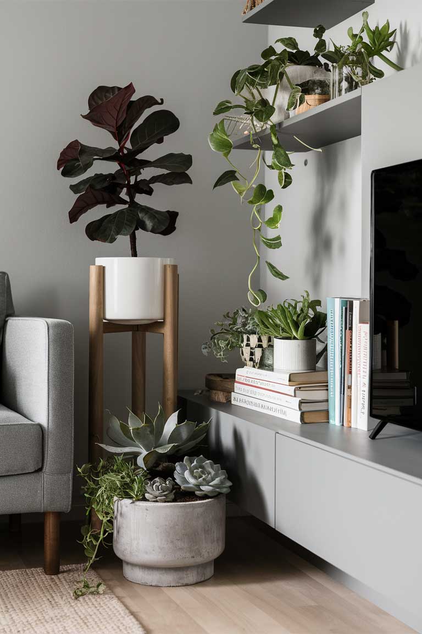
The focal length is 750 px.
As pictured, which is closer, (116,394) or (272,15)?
(272,15)

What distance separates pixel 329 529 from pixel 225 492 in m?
0.49

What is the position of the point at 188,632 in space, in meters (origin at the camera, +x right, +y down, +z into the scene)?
(-0.06, 0.76, 1.81)

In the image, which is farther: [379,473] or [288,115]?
[288,115]

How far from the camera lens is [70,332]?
216 centimetres

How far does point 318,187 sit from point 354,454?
47.6 inches

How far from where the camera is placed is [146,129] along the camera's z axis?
8.22 ft

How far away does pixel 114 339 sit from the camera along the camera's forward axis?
2.89 m

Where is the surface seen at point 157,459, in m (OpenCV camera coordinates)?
(-0.16, 0.42, 2.23)

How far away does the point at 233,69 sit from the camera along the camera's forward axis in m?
3.02

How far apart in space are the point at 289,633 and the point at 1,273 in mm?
1499

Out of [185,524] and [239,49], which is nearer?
[185,524]

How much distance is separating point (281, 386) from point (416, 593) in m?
0.83

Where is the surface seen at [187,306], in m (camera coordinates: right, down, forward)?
(-0.09, -0.04, 2.99)

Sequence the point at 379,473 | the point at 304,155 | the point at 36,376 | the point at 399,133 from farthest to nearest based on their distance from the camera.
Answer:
the point at 304,155
the point at 36,376
the point at 399,133
the point at 379,473

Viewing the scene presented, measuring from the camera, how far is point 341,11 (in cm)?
225

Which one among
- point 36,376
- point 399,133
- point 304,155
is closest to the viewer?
point 399,133

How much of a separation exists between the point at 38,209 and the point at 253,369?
1.08 meters

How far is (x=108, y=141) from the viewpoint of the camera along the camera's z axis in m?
2.87

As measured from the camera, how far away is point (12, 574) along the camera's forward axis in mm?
2172

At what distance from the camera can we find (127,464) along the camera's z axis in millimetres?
2229

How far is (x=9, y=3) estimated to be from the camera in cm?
274

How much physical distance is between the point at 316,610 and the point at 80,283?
1490 millimetres
